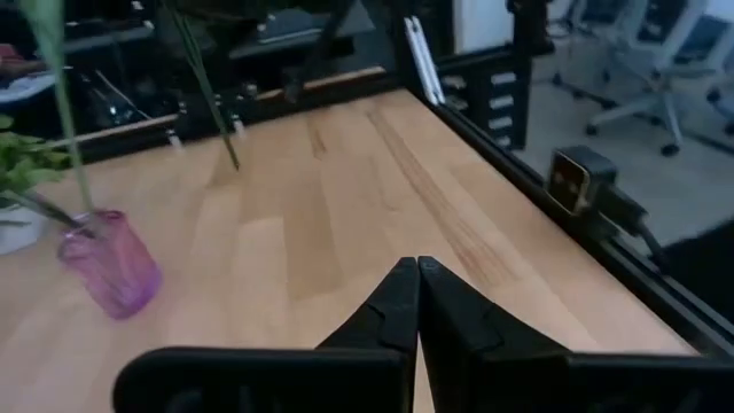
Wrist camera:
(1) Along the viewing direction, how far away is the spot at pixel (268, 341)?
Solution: approx. 26.9 cm
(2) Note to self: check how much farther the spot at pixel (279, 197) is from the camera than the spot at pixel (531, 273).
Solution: approx. 15.0 cm
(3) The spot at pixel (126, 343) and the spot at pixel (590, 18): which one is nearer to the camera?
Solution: the spot at pixel (126, 343)
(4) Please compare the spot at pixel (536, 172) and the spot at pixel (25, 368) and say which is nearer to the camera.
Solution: the spot at pixel (25, 368)
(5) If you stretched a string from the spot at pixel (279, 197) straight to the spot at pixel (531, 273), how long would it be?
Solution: approx. 28.1 cm
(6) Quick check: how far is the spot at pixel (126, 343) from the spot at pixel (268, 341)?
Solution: approx. 11.8 cm
